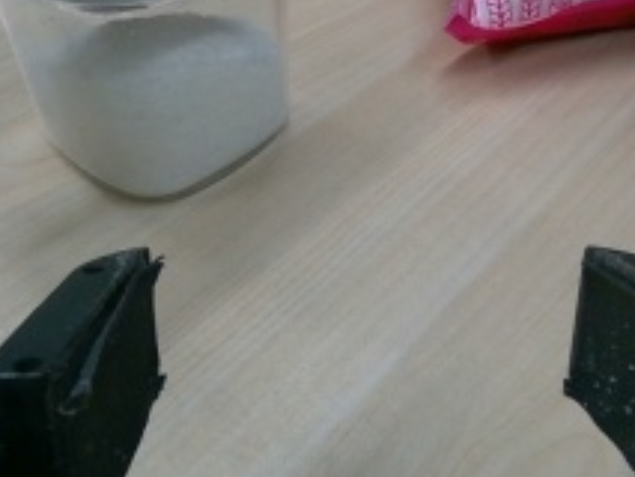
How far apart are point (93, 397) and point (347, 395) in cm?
9.4

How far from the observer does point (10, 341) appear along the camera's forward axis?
73mm

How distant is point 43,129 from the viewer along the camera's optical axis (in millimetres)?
227

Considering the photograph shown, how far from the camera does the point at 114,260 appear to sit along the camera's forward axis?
0.305 feet

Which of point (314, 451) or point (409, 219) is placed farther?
point (409, 219)

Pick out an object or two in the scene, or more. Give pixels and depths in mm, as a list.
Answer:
- jug (132, 49): 161 mm

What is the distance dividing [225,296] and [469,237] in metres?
0.075

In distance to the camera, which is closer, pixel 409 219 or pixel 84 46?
pixel 84 46

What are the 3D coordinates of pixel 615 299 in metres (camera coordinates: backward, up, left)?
(-0.087, -0.008, -0.040)

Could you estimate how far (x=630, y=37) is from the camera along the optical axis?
0.273 meters

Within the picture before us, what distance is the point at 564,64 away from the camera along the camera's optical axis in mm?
259

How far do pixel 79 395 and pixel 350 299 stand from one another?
0.373 feet

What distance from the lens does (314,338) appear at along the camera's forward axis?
170 millimetres

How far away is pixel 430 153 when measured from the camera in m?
0.221

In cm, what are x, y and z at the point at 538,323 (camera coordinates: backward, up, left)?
(-17.4, -2.3, -5.9)

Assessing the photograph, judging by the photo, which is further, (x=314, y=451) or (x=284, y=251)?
(x=284, y=251)

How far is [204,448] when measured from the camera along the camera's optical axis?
149mm
